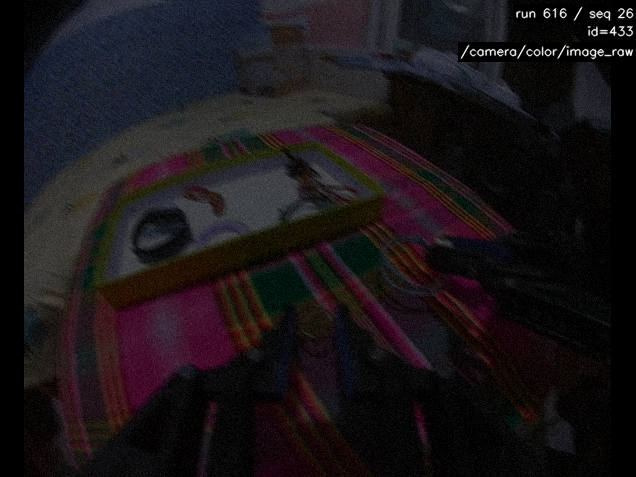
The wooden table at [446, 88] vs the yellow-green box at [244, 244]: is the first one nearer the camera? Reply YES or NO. NO.
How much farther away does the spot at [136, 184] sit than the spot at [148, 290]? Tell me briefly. About 13.6 centimetres.
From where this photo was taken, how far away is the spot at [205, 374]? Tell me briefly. Maybe 6.8 centimetres.
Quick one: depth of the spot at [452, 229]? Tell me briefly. Roughly 22.9 centimetres from the viewpoint.
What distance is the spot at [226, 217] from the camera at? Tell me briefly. Maybe 22.0 centimetres.
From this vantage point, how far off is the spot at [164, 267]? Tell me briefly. Around 13.9 centimetres.
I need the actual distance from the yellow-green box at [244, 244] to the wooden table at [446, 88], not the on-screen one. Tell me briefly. Roughly 60.9 centimetres.
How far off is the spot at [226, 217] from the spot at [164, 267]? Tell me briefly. ~9.6 centimetres
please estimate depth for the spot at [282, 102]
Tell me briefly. It's about 101.5 centimetres away.
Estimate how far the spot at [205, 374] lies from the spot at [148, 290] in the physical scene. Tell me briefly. Looks like 12.1 centimetres.
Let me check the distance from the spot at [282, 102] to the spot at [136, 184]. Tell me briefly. Straight line: 101.7 centimetres.
